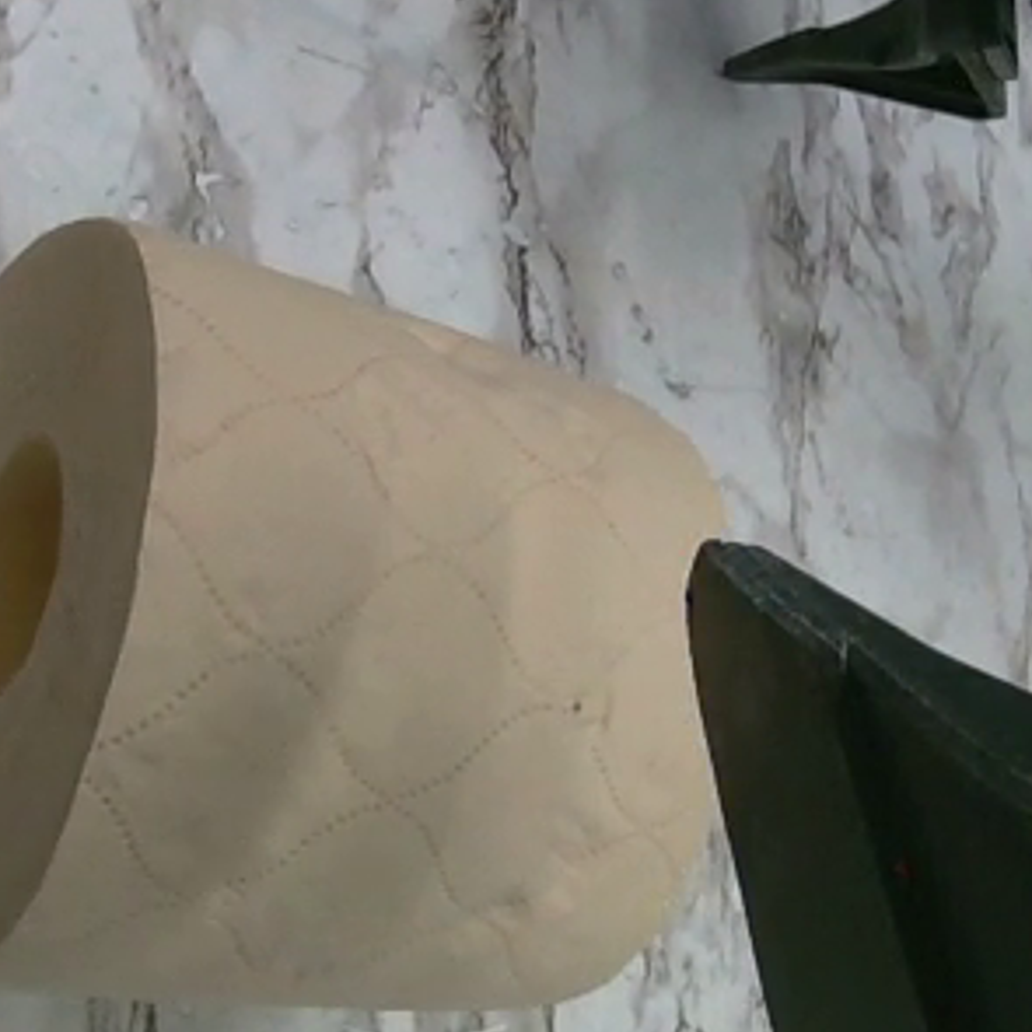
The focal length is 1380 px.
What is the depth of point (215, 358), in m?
0.18
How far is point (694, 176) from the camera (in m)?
0.41
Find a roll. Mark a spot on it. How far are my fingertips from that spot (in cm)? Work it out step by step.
Where the fingertips would meet: at (289, 577), depth ~ 14.9 cm
Roll: at (292, 683), depth ~ 17.2 cm
Ahead = object depth - fingertip depth = 17.2 - 14.9 = 2.3 cm
Right of the fingertips ~ -0.1 cm
Down from the fingertips ~ 1.6 cm
Total distance = sqrt(ahead**2 + right**2 + down**2) = sqrt(2.3**2 + (-0.1)**2 + 1.6**2) = 2.8 cm
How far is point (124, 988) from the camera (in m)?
0.18
